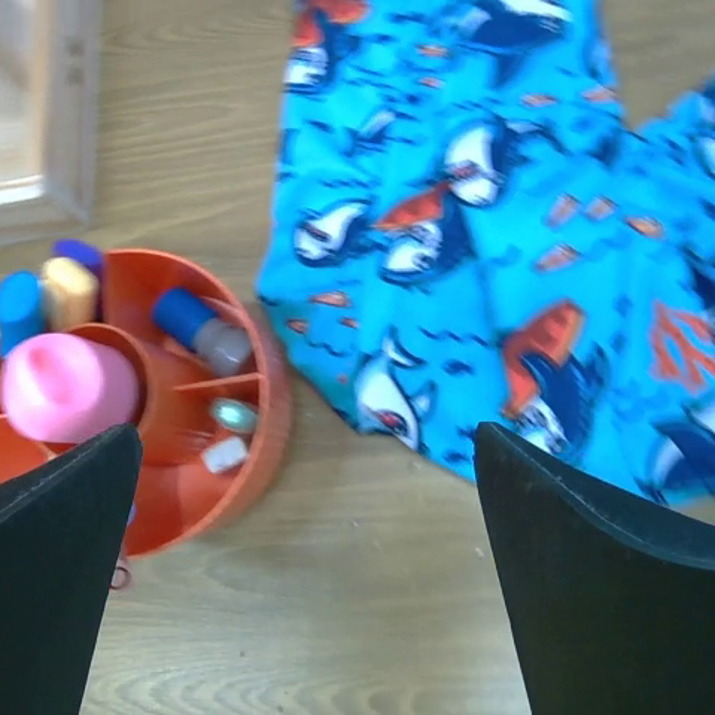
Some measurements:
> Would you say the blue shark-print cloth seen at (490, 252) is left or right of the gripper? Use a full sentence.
For alignment with the blue shark-print cloth seen at (490, 252), the direction of travel is right.
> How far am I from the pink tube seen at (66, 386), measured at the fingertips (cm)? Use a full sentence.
Right now, the pink tube seen at (66, 386) is 11.5 cm from the gripper tips.
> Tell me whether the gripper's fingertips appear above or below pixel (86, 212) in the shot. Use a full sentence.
In the shot, the gripper's fingertips are below pixel (86, 212).
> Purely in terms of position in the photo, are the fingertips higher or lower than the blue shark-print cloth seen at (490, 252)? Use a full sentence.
The fingertips are lower in the photo.
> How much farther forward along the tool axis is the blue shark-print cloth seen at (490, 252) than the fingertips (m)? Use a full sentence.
The blue shark-print cloth seen at (490, 252) lies ahead of the gripper tips, along the gripper axis, by 0.151 m.
